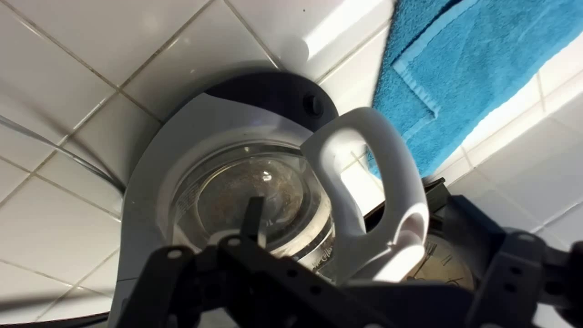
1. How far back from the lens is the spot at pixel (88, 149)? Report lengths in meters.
0.290m.
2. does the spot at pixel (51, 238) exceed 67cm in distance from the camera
No.
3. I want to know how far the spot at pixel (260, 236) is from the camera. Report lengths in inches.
5.3in.
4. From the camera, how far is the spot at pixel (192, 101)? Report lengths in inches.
10.7in.
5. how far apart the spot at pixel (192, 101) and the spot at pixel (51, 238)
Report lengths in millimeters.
210mm.
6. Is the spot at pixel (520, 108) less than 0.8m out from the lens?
Yes.
